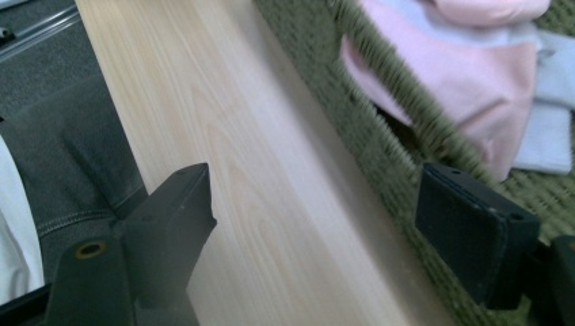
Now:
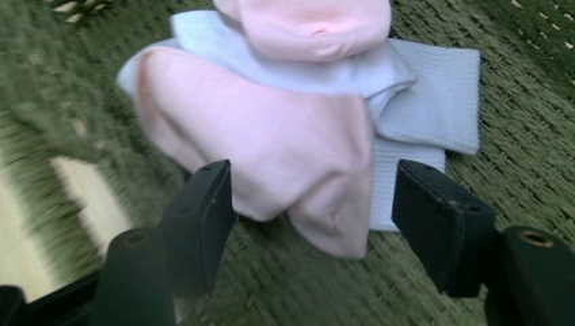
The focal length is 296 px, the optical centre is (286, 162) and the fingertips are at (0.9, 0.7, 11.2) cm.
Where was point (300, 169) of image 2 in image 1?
[474, 94]
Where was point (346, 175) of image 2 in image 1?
[511, 104]
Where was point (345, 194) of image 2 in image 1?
[506, 120]
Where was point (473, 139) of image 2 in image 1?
out of view
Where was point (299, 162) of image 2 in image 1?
[473, 89]
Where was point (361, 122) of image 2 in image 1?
[532, 63]
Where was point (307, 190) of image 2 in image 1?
[477, 112]
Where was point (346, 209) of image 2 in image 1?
[502, 134]
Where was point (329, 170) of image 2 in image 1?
[498, 97]
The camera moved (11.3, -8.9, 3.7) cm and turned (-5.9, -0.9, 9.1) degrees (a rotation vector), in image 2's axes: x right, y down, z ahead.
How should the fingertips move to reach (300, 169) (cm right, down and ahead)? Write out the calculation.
Same point in image 1: (474, 94)
Lens distortion: small
Corrected for the turn = (474, 94) rotated by (5.9, 0.9, -9.1) degrees = (471, 29)
Disparity in x = 471 - 300 = 171 px
Pixels from centre = 471 - 286 = 185 px
Depth = (focal length · move right - pixels from centre · move ahead) / disparity = (296 · 11.3 - 185 · 3.7) / 171 = (3344.8 - 684.5) / 171 = 2660.3 / 171 = 15.6 cm
Right of the camera = (x - centre x) · depth / focal length = (300 - 286) · 15.6 / 296 = 0.7 cm
Down from the camera = (y - centre y) · depth / focal length = (169 - 162) · 15.6 / 296 = 0.4 cm
Offset = (right, down, depth) - fingertips = (0.7, 0.4, 15.6) - (0.9, 0.7, 11.2) = (-0.2, -0.3, 4.4) cm
Would the fingertips close on that exact spot? no
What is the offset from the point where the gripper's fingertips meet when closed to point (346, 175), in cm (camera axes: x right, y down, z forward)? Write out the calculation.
Same point in image 1: (511, 104)
Lens distortion: small
Corrected for the turn = (511, 104) rotated by (5.9, 0.9, -9.1) degrees = (511, 33)
Disparity in x = 511 - 346 = 165 px
Pixels from centre = 511 - 286 = 225 px
Depth = (focal length · move right - pixels from centre · move ahead) / disparity = (296 · 11.3 - 225 · 3.7) / 165 = (3344.8 - 832.5) / 165 = 2512.3 / 165 = 15.2 cm
Right of the camera = (x - centre x) · depth / focal length = (346 - 286) · 15.2 / 296 = 3.1 cm
Down from the camera = (y - centre y) · depth / focal length = (175 - 162) · 15.2 / 296 = 0.7 cm
Offset = (right, down, depth) - fingertips = (3.1, 0.7, 15.2) - (0.9, 0.7, 11.2) = (2.2, 0.0, 4.0) cm
Would the fingertips close on that exact spot? no
